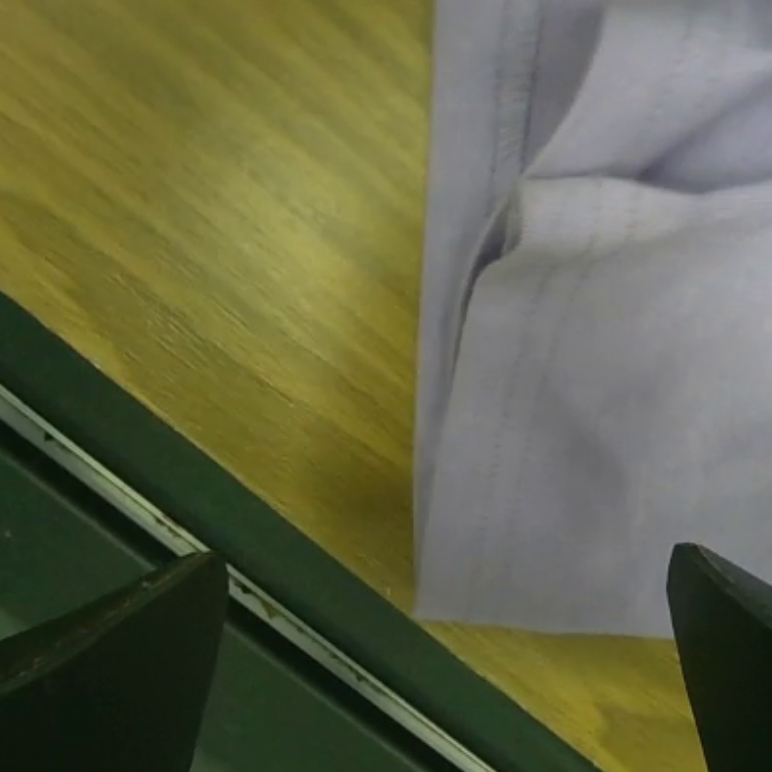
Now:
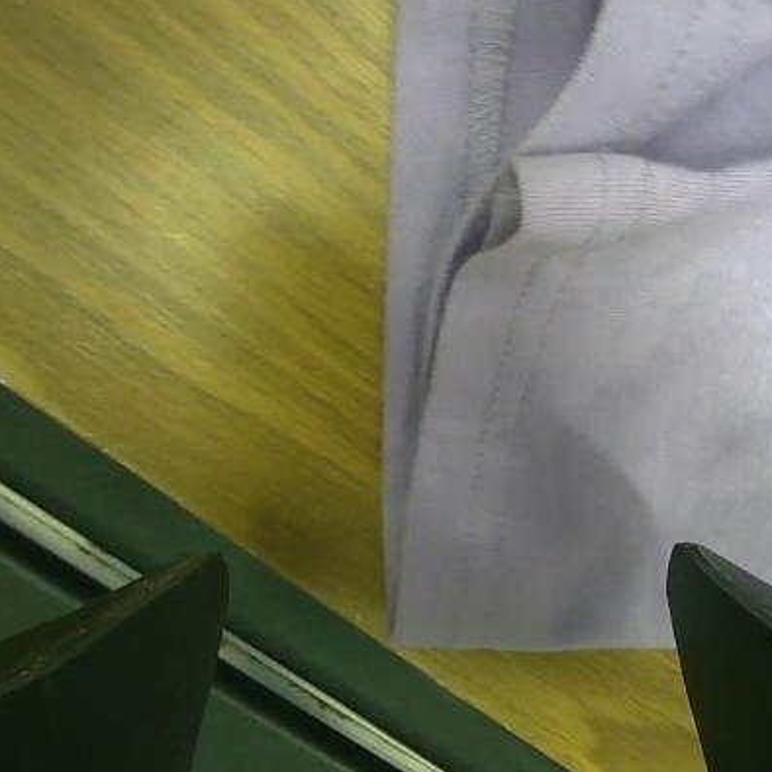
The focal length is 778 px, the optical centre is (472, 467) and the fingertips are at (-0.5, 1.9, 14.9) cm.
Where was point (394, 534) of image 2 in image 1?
[420, 516]
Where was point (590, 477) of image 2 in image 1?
[600, 471]
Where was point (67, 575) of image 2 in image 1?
[144, 540]
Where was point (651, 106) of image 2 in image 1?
[642, 137]
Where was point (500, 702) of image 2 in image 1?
[516, 681]
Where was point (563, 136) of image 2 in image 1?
[564, 162]
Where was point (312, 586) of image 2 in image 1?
[350, 561]
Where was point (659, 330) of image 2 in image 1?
[663, 337]
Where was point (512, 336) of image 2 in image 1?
[526, 339]
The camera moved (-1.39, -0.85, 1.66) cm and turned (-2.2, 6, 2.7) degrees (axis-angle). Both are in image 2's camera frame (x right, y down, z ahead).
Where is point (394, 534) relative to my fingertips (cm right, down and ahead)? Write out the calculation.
In image 1: (420, 516)
Lens distortion: small
Corrected for the turn = (420, 516) rotated by (2.2, -6, -2.7) degrees = (339, 491)
Disparity in x = 339 - 394 = -55 px
Pixels from centre = 339 - 472 = -133 px
Depth = (focal length × move right - pixels from centre × move ahead) / disparity = (778 × (-1.39) - (-133) × 1.66) / (-55) = (-1081.42 - (-220.78)) / (-55) = -860.64 / (-55) = 15.6 cm
Right of the camera = (x - centre x) × depth / focal length = (394 - 472) × 15.6 / 778 = -1.6 cm
Down from the camera = (y - centre y) × depth / focal length = (534 - 467) × 15.6 / 778 = 1.3 cm
Offset = (right, down, depth) - fingertips = (-1.6, 1.3, 15.6) - (-0.5, 1.9, 14.9) = (-1.1, -0.6, 0.7) cm
Between the fingers? maybe
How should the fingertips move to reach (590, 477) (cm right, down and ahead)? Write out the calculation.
In image 1: (600, 471)
Lens distortion: small
Corrected for the turn = (600, 471) rotated by (2.2, -6, -2.7) degrees = (517, 437)
Disparity in x = 517 - 590 = -73 px
Pixels from centre = 517 - 472 = 45 px
Depth = (focal length × move right - pixels from centre × move ahead) / disparity = (778 × (-1.39) - 45 × 1.66) / (-73) = (-1081.42 - 74.7) / (-73) = -1156.12 / (-73) = 15.8 cm
Right of the camera = (x - centre x) × depth / focal length = (590 - 472) × 15.8 / 778 = 2.4 cm
Down from the camera = (y - centre y) × depth / focal length = (477 - 467) × 15.8 / 778 = 0.2 cm
Offset = (right, down, depth) - fingertips = (2.4, 0.2, 15.8) - (-0.5, 1.9, 14.9) = (2.9, -1.7, 0.9) cm
Between the fingers? no
